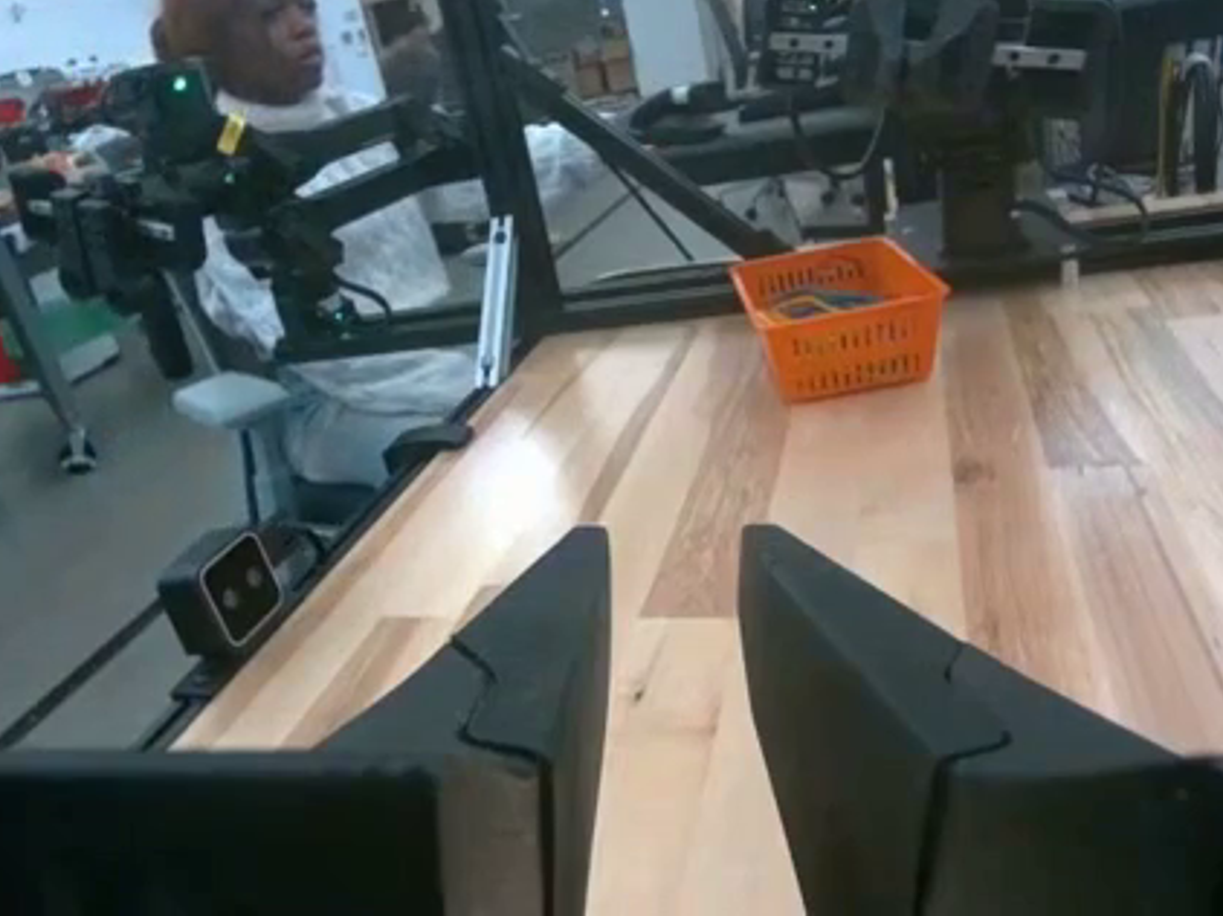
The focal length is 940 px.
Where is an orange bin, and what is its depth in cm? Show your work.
Position in the image: (844, 352)
Opposite edges: (759, 333), (942, 300)
Apparent size = sqrt((942 - 759)**2 + (333 - 300)**2) = 186 px
Physical size ~ 10.5 cm
Distance = focal length * physical size / apparent size = 940 * 10.5 / 186 = 53.1 cm
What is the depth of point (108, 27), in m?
4.497
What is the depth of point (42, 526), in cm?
287.5
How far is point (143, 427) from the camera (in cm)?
357.1
